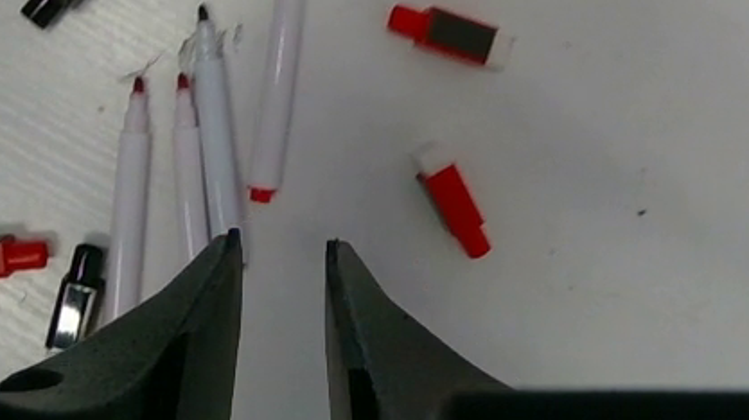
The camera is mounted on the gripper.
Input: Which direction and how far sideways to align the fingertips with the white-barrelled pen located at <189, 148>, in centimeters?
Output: Left 3.4 cm
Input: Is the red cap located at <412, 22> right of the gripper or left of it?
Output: Right
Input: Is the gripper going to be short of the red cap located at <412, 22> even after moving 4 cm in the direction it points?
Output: Yes
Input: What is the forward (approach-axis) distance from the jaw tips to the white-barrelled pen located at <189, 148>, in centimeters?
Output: 6.6 cm
